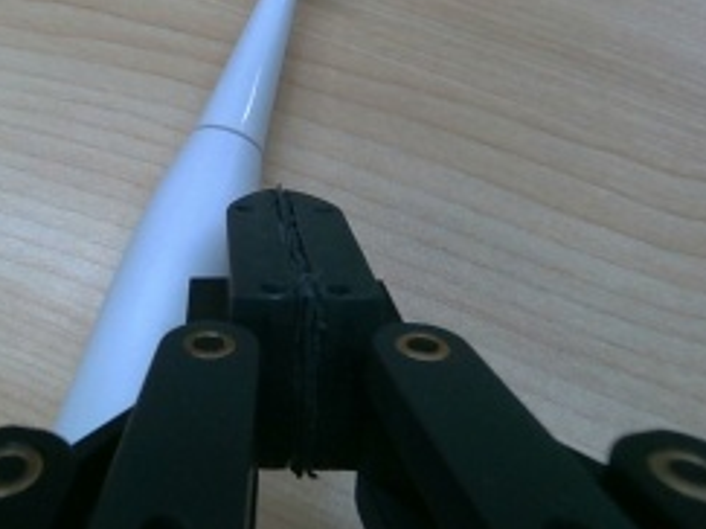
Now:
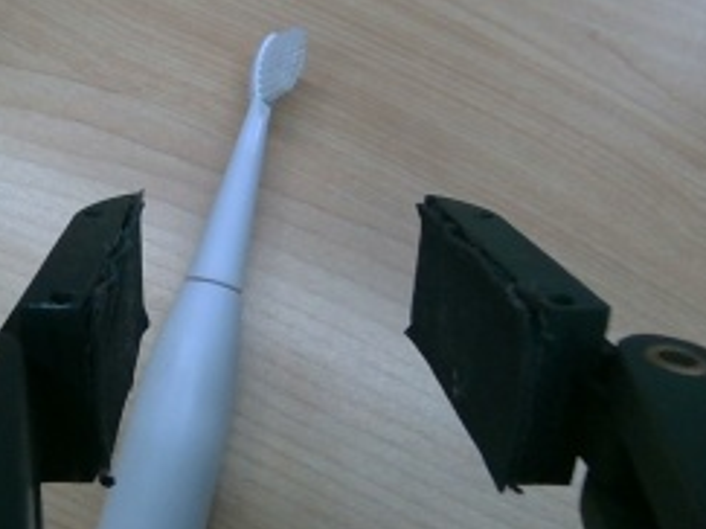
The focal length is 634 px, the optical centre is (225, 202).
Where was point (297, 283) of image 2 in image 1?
[316, 150]
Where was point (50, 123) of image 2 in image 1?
[27, 6]
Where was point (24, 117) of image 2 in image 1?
out of view
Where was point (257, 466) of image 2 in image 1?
hidden
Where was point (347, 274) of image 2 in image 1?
[377, 137]
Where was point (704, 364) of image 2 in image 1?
on the gripper
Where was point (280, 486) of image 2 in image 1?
hidden
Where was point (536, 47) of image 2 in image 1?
out of view
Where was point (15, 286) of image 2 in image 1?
out of view
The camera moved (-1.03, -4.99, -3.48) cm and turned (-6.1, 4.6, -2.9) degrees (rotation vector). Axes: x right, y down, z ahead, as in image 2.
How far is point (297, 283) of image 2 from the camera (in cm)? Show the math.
Match in image 1: (316, 150)
Lens distortion: small
Corrected for the turn = (316, 150) rotated by (6.1, -4.6, 2.9) degrees = (270, 85)
Shift in y = 85 - 283 = -198 px
Pixels from centre = 85 - 202 = -117 px
Depth = (focal length * move down - pixels from centre * move ahead) / shift = (634 * (-4.99) - (-117) * (-3.48)) / (-198) = (-3163.66 - 407.16) / (-198) = -3570.82 / (-198) = 18.0 cm
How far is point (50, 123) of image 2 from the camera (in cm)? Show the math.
Match in image 1: (27, 6)
Lens distortion: small
Corrected for the turn = (27, 6) rotated by (6.1, -4.6, 2.9) degrees = (-27, -90)
Shift in y = -90 - 123 = -213 px
Pixels from centre = -90 - 202 = -292 px
Depth = (focal length * move down - pixels from centre * move ahead) / shift = (634 * (-4.99) - (-292) * (-3.48)) / (-213) = (-3163.66 - 1016.16) / (-213) = -4179.82 / (-213) = 19.6 cm
